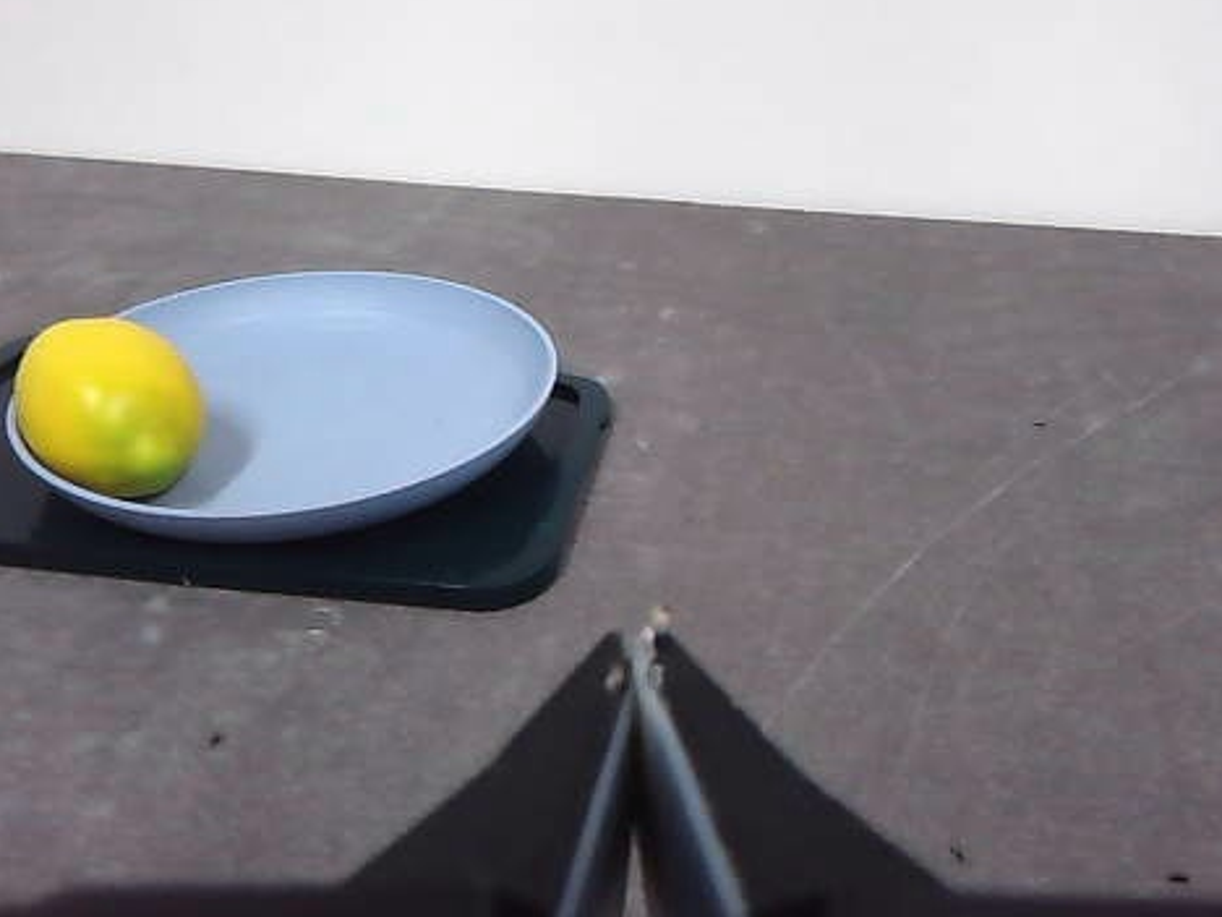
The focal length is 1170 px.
Grasp planning: width of the lemon located at (108, 406)? Answer: About 64 millimetres.
Which is farther from the spot the photo was taken from, the plate located at (369, 401) or the lemon located at (108, 406)? Answer: The plate.
Give the depth of the black tray located at (489, 542) relative to the camera. Answer: About 401 millimetres.
Find the distance between the black tray located at (489, 542) and the lemon located at (108, 406). Answer: About 133 millimetres.
